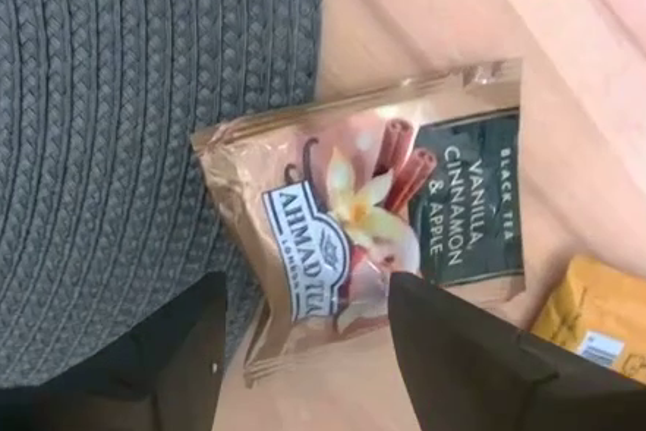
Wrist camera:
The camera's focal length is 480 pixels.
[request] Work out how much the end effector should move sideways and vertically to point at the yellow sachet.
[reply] 9.2 cm right, then 2.1 cm down
